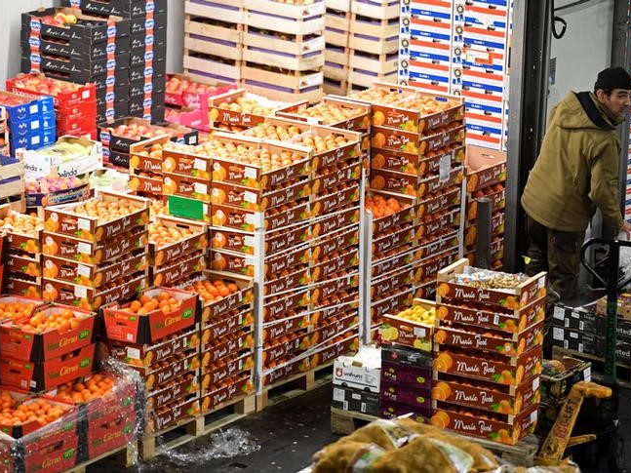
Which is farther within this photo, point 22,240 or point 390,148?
point 390,148

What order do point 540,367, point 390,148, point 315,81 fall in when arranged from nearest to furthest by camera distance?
point 540,367 → point 390,148 → point 315,81

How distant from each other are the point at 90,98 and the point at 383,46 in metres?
3.67

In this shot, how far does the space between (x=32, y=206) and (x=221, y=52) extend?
14.7 feet

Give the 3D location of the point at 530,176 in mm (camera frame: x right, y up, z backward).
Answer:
(1756, 495, -12010)

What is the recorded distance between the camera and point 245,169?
35.1ft

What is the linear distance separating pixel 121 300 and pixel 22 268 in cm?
73

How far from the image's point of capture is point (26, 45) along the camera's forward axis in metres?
15.1

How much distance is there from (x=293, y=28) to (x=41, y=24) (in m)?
2.77

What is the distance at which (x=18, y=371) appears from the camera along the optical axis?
9.77 meters

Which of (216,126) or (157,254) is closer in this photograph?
(157,254)

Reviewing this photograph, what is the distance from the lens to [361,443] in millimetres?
5694

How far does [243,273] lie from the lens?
1093cm

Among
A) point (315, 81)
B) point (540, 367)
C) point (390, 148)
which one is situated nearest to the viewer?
point (540, 367)

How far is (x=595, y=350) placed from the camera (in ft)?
38.9

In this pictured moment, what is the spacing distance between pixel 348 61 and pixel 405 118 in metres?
5.09

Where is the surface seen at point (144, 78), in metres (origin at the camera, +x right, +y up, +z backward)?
(-1.82, 1.68, -15.66)

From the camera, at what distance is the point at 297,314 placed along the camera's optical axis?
11.4 meters

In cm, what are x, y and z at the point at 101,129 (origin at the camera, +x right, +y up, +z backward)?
(-216, 108, -1486)

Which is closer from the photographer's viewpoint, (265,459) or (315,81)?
(265,459)

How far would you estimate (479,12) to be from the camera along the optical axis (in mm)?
14324

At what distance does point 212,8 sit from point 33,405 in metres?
7.95

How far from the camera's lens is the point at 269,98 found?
16.5 m
